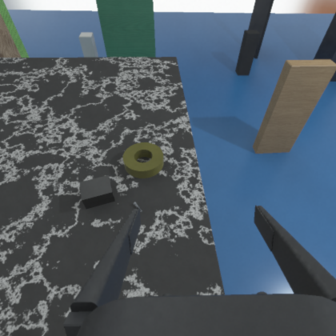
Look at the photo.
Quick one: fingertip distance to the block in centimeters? About 20.4 centimetres.
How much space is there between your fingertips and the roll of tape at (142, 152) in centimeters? About 25.1 centimetres.
